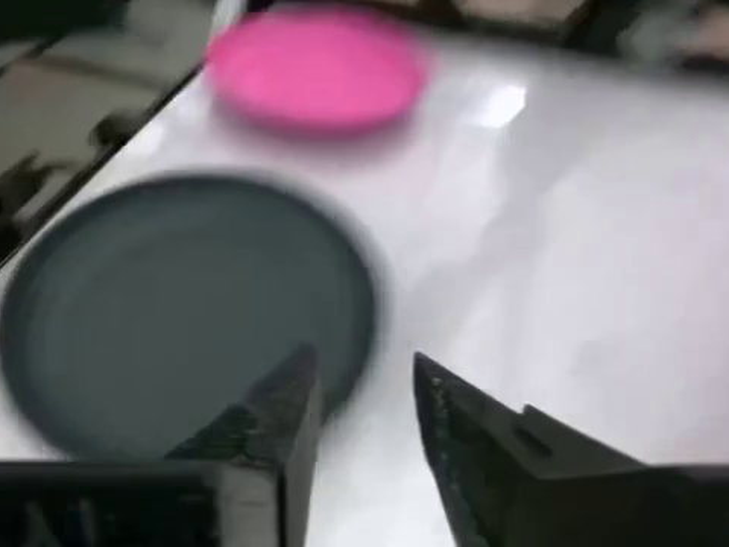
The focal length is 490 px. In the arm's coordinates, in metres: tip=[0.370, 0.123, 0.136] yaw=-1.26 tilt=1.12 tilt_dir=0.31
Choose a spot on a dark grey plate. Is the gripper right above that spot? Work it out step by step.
Dark grey plate: at (196, 274)
Going straight down, the gripper lands at: (336, 540)
Offset right in the picture ≈ -0.078 m
Offset up in the picture ≈ 0.136 m
Picture right, in the arm's axes = (cos(yaw), sin(yaw)) = (cos(-1.26), sin(-1.26)) = (0.306, -0.952)
Picture up, in the arm's axes = (-sin(yaw), cos(yaw)) = (0.952, 0.306)
Move = offset right × picture right + offset up × picture up = -0.078 × (0.306, -0.952) + 0.136 × (0.952, 0.306) = (0.106, 0.116) m
Target = tip + move = (0.370, 0.123) + (0.106, 0.116) = (0.476, 0.239) m
Length of the move = √(0.106² + 0.116²) = 0.157 m
Lined up (within 0.02 m)? 0.157 ≥ 0.02, so no
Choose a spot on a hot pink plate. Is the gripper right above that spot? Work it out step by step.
Hot pink plate: at (318, 69)
Going straight down, the gripper lands at: (336, 540)
Offset right in the picture ≈ -0.007 m
Offset up in the picture ≈ 0.388 m
Picture right, in the arm's axes = (cos(yaw), sin(yaw)) = (cos(-1.26), sin(-1.26)) = (0.306, -0.952)
Picture up, in the arm's axes = (-sin(yaw), cos(yaw)) = (0.952, 0.306)
Move = offset right × picture right + offset up × picture up = -0.007 × (0.306, -0.952) + 0.388 × (0.952, 0.306) = (0.367, 0.125) m
Target = tip + move = (0.370, 0.123) + (0.367, 0.125) = (0.737, 0.248) m
Length of the move = √(0.367² + 0.125²) = 0.388 m
Lined up (within 0.02 m)? 0.388 ≥ 0.02, so no
